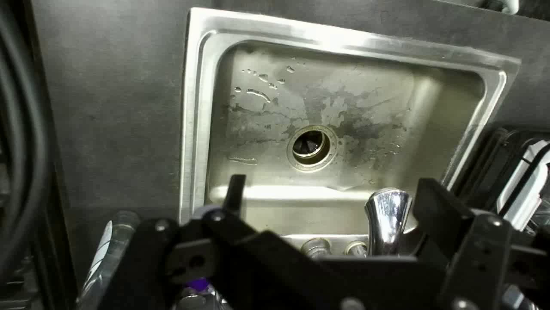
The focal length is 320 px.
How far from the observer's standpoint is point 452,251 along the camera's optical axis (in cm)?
13.2

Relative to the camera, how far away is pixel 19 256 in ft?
1.389

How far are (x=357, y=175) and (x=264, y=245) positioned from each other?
2.290ft

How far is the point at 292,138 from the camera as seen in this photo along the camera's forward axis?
669 millimetres

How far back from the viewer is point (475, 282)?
7.7 cm

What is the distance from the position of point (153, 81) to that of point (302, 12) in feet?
0.724

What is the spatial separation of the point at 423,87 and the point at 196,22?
485 millimetres

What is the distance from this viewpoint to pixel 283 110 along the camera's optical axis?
63.0 cm

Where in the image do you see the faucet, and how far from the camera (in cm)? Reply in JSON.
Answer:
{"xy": [388, 215], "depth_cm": 39.6}

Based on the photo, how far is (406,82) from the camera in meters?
0.655

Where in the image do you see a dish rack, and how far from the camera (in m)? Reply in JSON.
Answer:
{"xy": [487, 161], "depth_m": 0.586}

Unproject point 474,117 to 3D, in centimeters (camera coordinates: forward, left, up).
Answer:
(58.1, -36.7, 6.8)

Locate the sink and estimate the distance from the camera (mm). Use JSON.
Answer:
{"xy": [196, 120], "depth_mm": 464}

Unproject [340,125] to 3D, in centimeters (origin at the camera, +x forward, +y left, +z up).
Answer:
(67.9, -14.2, 6.2)

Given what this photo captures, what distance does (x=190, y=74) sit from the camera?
42.9cm

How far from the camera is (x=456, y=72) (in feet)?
1.894

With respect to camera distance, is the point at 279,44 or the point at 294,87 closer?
the point at 279,44

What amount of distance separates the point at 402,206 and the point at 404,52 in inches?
9.49

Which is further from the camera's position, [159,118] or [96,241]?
[96,241]

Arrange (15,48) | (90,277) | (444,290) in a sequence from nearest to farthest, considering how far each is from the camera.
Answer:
(444,290) < (15,48) < (90,277)
